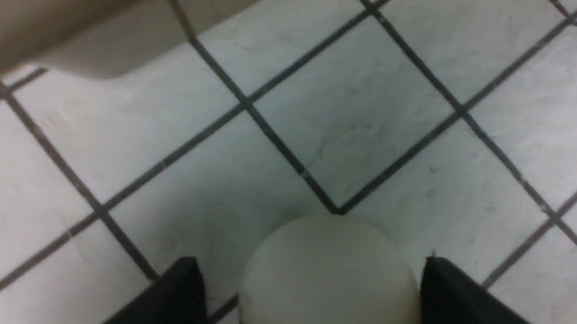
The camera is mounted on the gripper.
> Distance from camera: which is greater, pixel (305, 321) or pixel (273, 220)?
pixel (273, 220)
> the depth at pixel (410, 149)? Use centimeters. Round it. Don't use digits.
fourteen centimetres
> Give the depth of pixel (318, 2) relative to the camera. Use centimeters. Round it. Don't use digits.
fourteen centimetres
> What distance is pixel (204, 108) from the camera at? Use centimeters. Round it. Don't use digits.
thirteen centimetres
